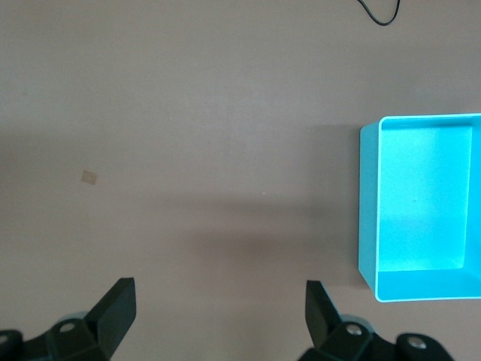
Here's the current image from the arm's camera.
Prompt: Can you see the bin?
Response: yes

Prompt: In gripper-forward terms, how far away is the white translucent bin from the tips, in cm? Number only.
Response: not visible

